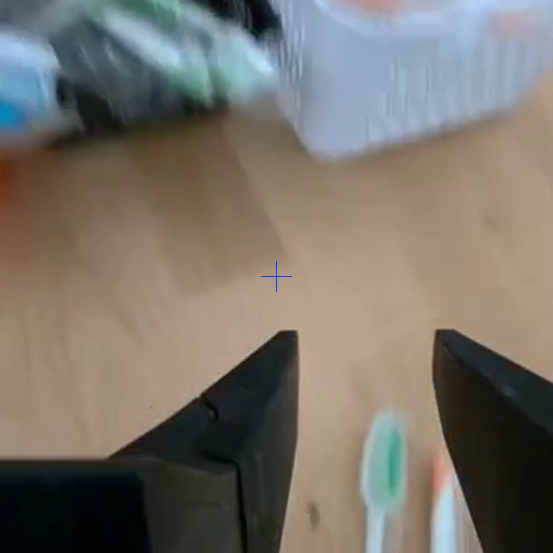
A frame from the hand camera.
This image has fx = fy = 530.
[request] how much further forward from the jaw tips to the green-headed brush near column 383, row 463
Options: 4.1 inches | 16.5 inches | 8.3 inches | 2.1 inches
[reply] 2.1 inches
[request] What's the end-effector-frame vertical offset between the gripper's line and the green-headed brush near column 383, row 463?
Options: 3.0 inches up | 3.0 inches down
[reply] 3.0 inches down
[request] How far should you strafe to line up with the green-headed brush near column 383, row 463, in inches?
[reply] 0.6 inches right
